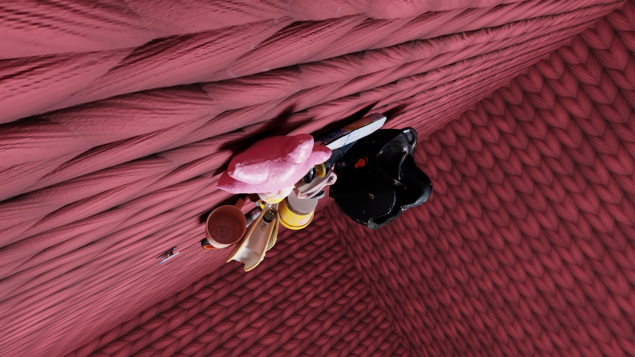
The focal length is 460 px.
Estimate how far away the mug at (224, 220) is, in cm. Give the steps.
Endpoints: (244, 198), (204, 248)
Actual size ≈ 13.9 cm
Apparent size = √((244 - 204)² + (248 - 198)²) = 64 px
Distance = focal length · actual size / apparent size = 460 · 13.9 / 64 = 99.9 cm
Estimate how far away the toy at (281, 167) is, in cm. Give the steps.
Endpoints: (217, 186), (329, 149)
Actual size ≈ 17.2 cm
Apparent size = √((329 - 217)² + (186 - 149)²) = 118 px
Distance = focal length · actual size / apparent size = 460 · 17.2 / 118 = 67.1 cm
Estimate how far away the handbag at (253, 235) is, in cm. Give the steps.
Endpoints: (276, 204), (238, 261)
Actual size ≈ 15.3 cm
Apparent size = √((276 - 238)² + (261 - 204)²) = 69 px
Distance = focal length · actual size / apparent size = 460 · 15.3 / 69 = 102.0 cm
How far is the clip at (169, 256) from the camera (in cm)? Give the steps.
Endpoints: (159, 263), (179, 251)
Actual size ≈ 5.8 cm
Apparent size = √((179 - 159)² + (263 - 251)²) = 23 px
Distance = focal length · actual size / apparent size = 460 · 5.8 / 23 = 116.0 cm
